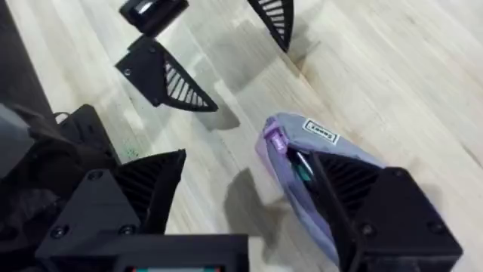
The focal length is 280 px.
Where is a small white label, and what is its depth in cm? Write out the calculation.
Location: (312, 127)
Edges: (304, 123), (337, 140)
Size in the image = √((337 − 304)² + (140 − 123)²) = 37 px
Actual size ≈ 3.9 cm
Depth = focal length × actual size / size in the image = 280 × 3.9 / 37 = 29.5 cm
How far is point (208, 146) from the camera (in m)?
0.384
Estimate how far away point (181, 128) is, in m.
0.399
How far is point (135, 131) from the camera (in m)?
0.418
